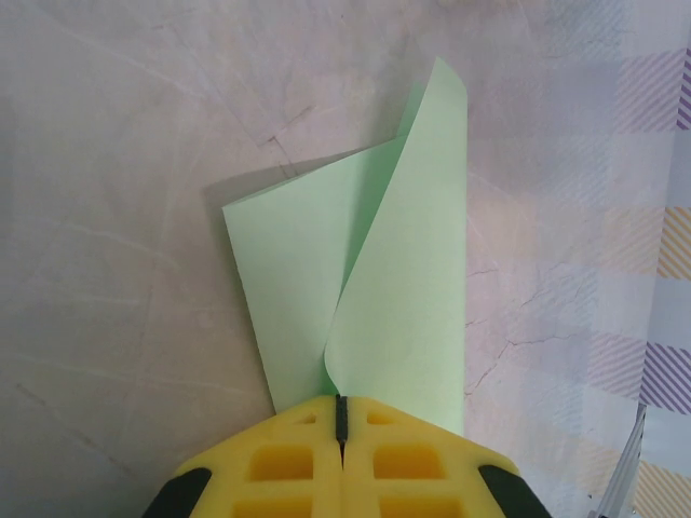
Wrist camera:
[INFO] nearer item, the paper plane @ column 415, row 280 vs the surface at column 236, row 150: surface at column 236, row 150
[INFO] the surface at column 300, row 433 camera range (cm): 7.3
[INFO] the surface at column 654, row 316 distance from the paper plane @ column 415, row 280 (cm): 58.9
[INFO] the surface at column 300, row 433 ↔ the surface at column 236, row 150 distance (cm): 4.9
